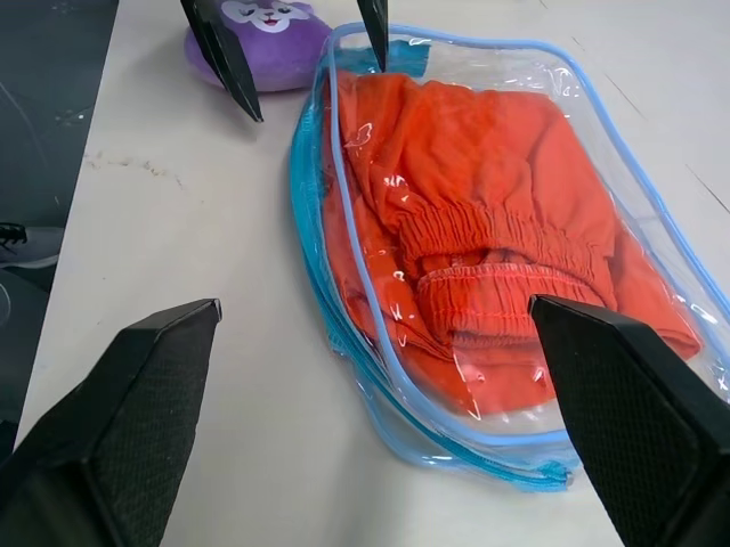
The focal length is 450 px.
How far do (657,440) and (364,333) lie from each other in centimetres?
11.5

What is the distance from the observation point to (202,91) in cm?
27.6

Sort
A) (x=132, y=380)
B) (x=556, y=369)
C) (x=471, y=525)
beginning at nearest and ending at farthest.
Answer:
(x=132, y=380) < (x=556, y=369) < (x=471, y=525)

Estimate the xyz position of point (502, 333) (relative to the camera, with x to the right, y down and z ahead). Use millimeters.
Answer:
(56, 24, 173)

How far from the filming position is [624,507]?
0.068 m

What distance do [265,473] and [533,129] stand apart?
21.7 cm

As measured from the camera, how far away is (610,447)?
71 millimetres

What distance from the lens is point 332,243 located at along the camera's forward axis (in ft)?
0.633

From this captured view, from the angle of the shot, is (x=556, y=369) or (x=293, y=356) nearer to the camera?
(x=556, y=369)

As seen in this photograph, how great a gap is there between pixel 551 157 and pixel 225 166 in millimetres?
174

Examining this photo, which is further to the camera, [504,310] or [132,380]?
[504,310]

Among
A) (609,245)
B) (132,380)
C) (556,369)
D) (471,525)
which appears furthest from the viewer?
(609,245)

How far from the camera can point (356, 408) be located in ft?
0.574

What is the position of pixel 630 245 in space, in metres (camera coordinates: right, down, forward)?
(0.138, -0.013, 0.224)

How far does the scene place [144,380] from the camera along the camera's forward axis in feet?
0.216

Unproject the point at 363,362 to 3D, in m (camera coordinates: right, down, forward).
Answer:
(0.003, 0.035, 0.172)

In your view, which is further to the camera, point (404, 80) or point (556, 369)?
point (404, 80)

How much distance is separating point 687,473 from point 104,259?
0.704 ft

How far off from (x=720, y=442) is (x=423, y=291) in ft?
0.423

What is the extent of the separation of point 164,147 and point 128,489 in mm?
223

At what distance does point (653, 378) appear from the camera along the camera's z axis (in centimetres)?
6.3

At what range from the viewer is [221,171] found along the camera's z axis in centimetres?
24.2

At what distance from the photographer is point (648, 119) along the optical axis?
1.149 feet
